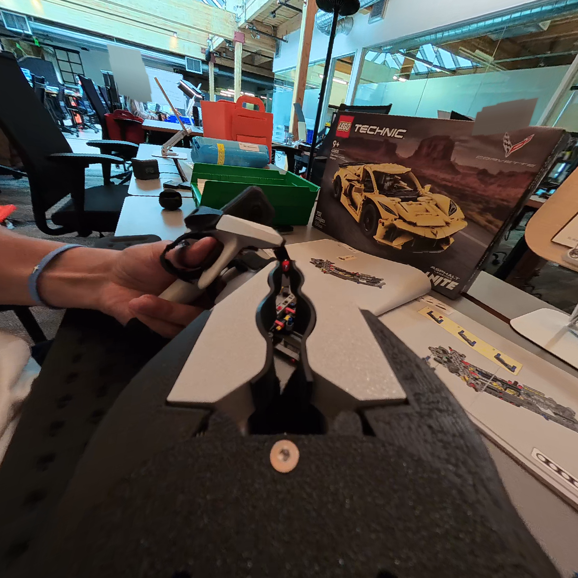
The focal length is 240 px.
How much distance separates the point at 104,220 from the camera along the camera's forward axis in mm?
1092

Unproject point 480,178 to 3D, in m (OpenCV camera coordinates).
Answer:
(0.291, -0.168, 0.369)

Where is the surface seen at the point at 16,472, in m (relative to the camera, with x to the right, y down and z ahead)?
(-0.164, 0.111, 0.146)

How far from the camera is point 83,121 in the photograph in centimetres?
441.8

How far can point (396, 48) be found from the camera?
447.6 centimetres

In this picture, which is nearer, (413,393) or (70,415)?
(413,393)

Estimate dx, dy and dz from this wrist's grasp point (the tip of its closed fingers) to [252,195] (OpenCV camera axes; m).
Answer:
(-0.041, -0.092, 0.125)

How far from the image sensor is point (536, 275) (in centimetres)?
207.9

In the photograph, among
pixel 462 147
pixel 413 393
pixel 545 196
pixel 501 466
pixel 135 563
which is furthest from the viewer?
pixel 545 196

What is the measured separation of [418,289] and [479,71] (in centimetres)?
494.3

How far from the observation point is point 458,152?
383mm

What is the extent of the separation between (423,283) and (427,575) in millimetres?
438

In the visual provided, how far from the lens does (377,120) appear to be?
18.57 inches

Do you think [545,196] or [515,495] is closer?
[515,495]

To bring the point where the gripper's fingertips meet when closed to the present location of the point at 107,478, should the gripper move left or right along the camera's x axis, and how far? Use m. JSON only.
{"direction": "left", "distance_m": 0.036}

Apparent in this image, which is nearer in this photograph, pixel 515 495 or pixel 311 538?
pixel 311 538

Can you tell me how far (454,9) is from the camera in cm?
333.8

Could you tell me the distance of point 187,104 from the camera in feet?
12.017

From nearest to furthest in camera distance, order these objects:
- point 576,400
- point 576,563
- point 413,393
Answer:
point 413,393 < point 576,563 < point 576,400

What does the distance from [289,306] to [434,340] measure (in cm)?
20.3

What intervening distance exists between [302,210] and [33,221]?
2493 mm

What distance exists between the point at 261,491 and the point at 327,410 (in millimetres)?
31

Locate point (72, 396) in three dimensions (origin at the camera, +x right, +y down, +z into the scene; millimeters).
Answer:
(-167, 83, 187)

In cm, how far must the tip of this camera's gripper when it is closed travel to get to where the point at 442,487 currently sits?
12.3

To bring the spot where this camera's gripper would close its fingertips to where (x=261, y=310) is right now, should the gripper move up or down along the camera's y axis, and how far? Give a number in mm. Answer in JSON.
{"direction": "down", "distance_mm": 24}

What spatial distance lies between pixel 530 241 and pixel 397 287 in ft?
0.632

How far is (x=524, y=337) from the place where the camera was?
1.221 feet
